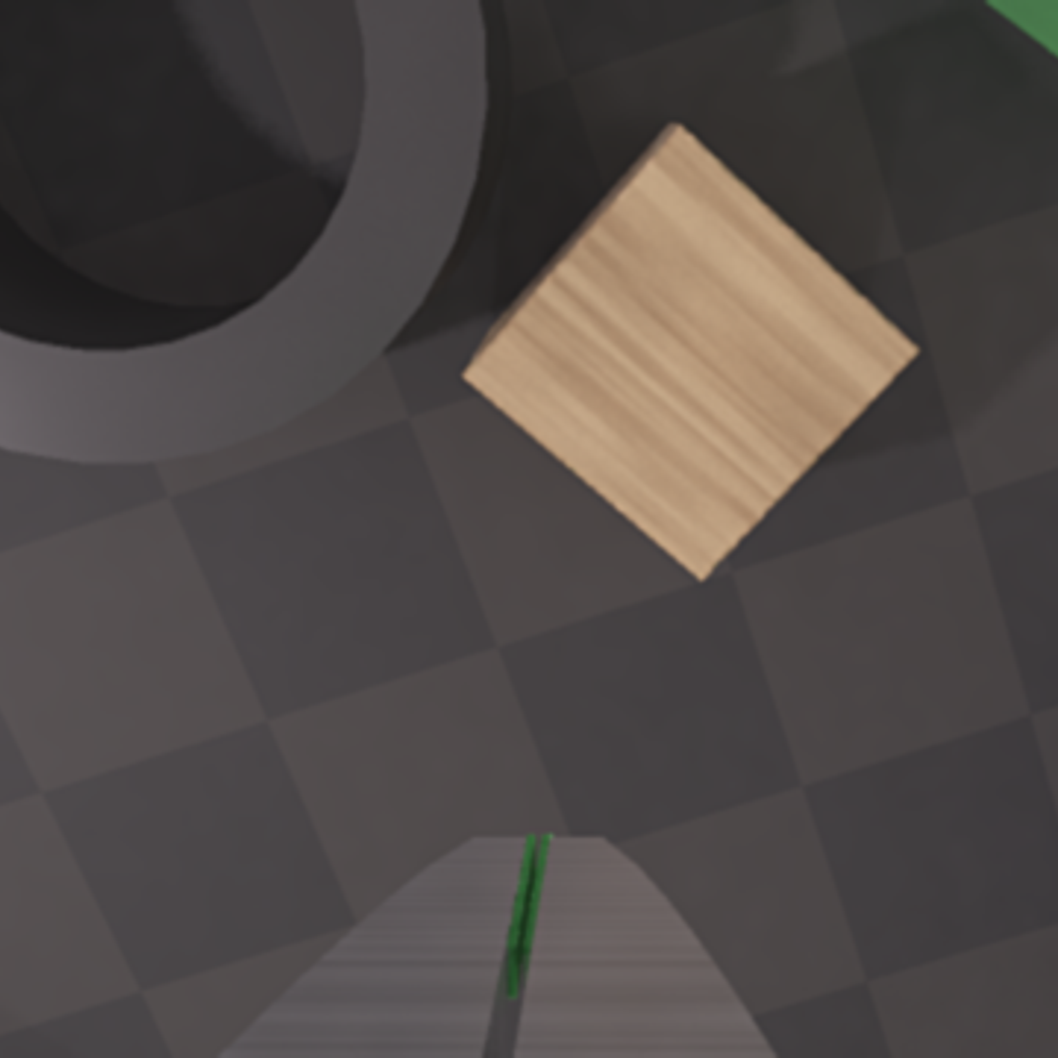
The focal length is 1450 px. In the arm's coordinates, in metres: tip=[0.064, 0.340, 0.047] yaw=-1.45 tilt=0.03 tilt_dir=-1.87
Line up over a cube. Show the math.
Cube: at (689, 354)
Where the gripper would land: (566, 611)
Error right in the picture ~ 0.020 m
Error up in the picture ~ 0.055 m
Picture right, in the arm's axes = (cos(yaw), sin(yaw)) = (cos(-1.45), sin(-1.45)) = (0.121, -0.993)
Picture up, in the arm's axes = (-sin(yaw), cos(yaw)) = (0.993, 0.121)
Move = error right * picture right + error up * picture up = 0.020 * (0.121, -0.993) + 0.055 * (0.993, 0.121) = (0.057, -0.013) m
New position = tip + move = (0.064, 0.340) + (0.057, -0.013) = (0.121, 0.327) m
Distance to move = sqrt(0.057**2 + (-0.013)**2) = 0.058 m
Lined up before the move (within 0.02 m)? 0.058 >= 0.02, so no
